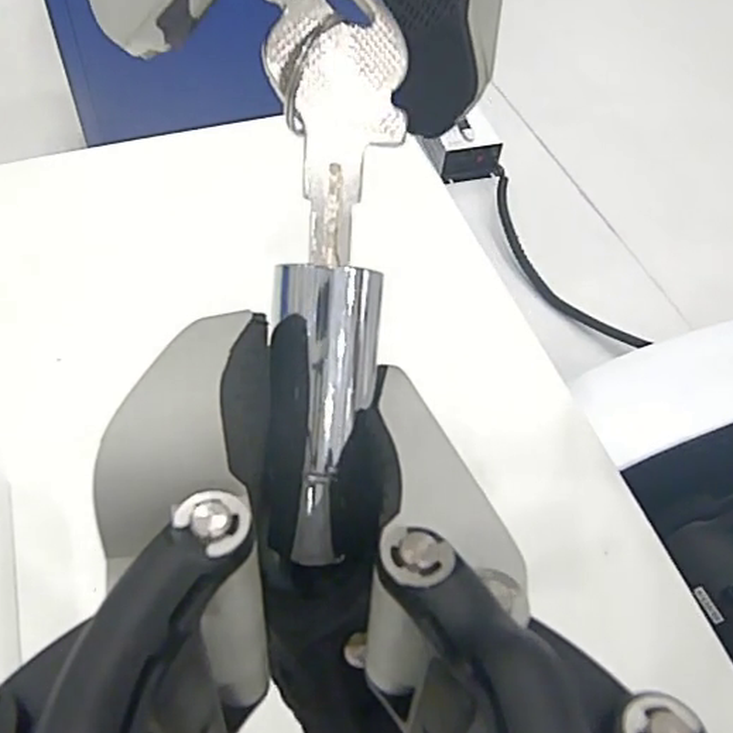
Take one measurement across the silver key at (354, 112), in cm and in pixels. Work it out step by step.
Actual size: about 2.0 cm
Edges: (285, 112), (400, 112)
Size in the image = 400 - 285 = 115 px
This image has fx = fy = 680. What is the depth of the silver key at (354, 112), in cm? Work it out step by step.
Distance = focal length * actual size / size in the image = 680 * 2.0 / 115 = 11.8 cm
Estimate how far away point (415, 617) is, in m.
0.080
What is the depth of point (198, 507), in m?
0.091
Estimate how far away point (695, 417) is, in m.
0.744
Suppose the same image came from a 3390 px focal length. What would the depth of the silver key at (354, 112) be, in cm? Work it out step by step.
Distance = focal length * actual size / size in the image = 3390 * 2.0 / 115 = 59.0 cm
